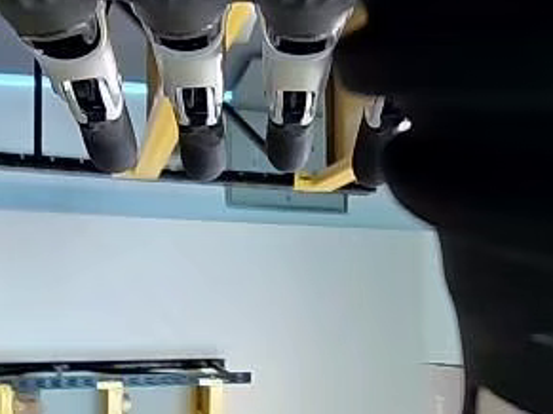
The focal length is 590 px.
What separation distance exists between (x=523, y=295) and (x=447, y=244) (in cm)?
1.1

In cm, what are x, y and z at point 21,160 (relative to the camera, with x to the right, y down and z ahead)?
(-38.6, -6.9, 90.4)

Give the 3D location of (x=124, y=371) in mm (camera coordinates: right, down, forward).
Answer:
(-458, 495, 1719)

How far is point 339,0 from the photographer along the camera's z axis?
114 mm

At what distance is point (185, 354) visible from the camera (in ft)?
6.139

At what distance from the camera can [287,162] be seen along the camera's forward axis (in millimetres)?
199

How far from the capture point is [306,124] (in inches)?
7.13

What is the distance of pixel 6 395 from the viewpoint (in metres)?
1.587

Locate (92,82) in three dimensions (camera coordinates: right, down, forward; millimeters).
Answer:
(-44, -29, 146)

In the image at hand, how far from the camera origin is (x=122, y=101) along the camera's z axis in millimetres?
165

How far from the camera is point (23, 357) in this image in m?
1.685

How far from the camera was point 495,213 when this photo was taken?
0.064m

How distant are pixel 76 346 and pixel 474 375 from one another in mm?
1838

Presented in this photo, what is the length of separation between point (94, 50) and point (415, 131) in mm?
87

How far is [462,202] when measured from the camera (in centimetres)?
6.6
